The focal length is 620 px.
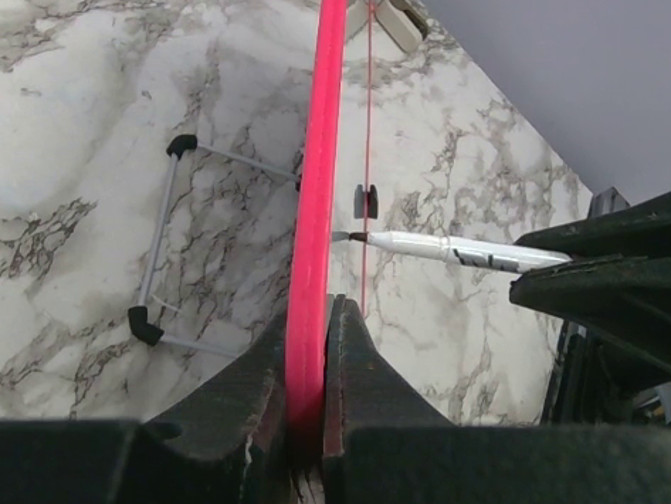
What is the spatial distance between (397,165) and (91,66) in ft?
0.931

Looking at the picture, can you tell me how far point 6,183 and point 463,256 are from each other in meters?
0.266

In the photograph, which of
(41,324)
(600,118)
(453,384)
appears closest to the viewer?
(41,324)

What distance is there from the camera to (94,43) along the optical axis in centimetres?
42.8

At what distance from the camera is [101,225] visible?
370mm

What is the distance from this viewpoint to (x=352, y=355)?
0.342 ft

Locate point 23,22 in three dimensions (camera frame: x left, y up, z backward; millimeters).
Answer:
(206, 152, -401)

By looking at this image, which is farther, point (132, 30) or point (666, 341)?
point (132, 30)

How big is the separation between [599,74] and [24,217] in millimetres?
692

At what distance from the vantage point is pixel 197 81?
0.471 meters

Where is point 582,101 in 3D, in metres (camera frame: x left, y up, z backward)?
(-0.324, 0.198, -0.791)

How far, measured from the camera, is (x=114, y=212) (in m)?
0.379

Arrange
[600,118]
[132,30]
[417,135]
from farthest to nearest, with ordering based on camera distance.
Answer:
1. [600,118]
2. [417,135]
3. [132,30]

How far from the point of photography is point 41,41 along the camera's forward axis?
40.1 centimetres

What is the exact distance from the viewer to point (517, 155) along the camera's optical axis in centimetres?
74.0

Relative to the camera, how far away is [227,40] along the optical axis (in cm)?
51.5

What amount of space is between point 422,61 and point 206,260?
1.374ft

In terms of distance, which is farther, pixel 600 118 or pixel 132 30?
pixel 600 118

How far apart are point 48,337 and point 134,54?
0.224 metres

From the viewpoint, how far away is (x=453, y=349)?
512mm

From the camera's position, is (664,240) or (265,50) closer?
(664,240)

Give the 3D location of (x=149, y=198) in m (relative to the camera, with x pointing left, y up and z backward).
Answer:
(0.121, 0.035, -0.399)

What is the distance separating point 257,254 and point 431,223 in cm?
20.4
